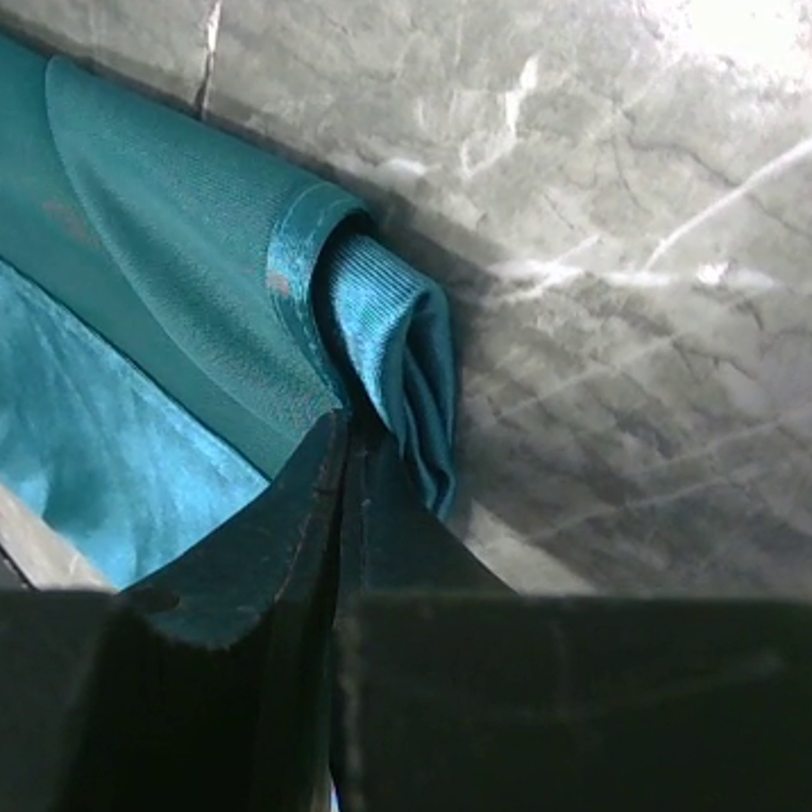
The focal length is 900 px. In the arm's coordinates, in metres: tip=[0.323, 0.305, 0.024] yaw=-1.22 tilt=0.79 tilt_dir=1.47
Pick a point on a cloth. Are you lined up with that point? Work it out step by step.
Cloth: pixel (130, 275)
Spot straight below the gripper: (376, 422)
Gap right in the picture ~ -0.052 m
Gap up in the picture ~ 0.014 m
Picture right, in the arm's axes = (cos(yaw), sin(yaw)) = (cos(-1.22), sin(-1.22)) = (0.344, -0.939)
Picture up, in the arm's axes = (-sin(yaw), cos(yaw)) = (0.939, 0.344)
Move = gap right * picture right + gap up * picture up = -0.052 * (0.344, -0.939) + 0.014 * (0.939, 0.344) = (-0.005, 0.054) m
Goal = tip + move = (0.323, 0.305) + (-0.005, 0.054) = (0.318, 0.359) m
Length of the move = sqrt((-0.005)**2 + 0.054**2) = 0.054 m
Lined up (within 0.02 m)? 0.054 >= 0.02, so no
